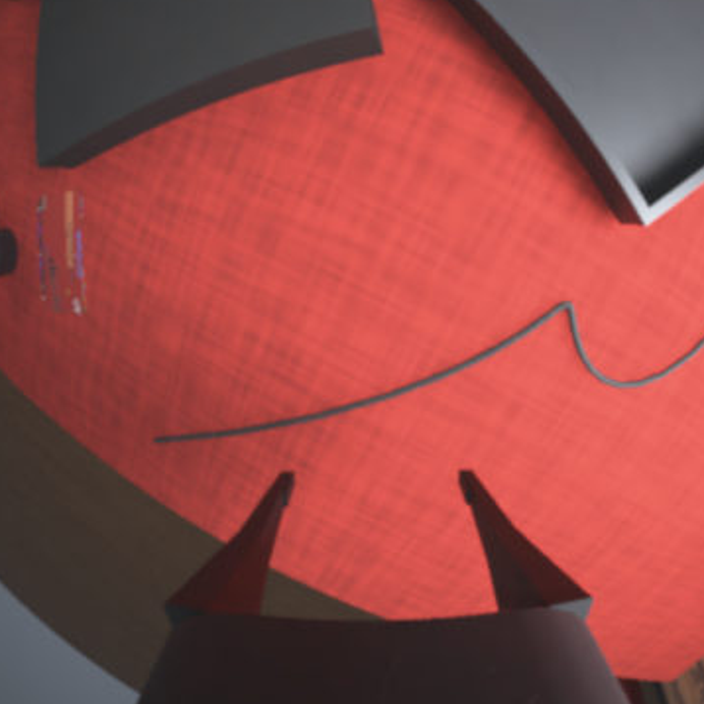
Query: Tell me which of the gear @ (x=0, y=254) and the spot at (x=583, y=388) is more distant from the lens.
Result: gear @ (x=0, y=254)
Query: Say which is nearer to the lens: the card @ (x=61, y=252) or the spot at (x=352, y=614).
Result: card @ (x=61, y=252)
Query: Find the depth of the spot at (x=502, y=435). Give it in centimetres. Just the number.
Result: 21.5
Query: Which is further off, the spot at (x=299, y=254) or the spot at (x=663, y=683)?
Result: spot at (x=663, y=683)
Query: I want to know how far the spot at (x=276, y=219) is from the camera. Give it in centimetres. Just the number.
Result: 20.8
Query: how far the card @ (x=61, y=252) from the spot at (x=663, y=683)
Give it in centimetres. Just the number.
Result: 67.5
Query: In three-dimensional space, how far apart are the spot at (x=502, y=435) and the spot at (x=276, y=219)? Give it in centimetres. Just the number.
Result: 16.5
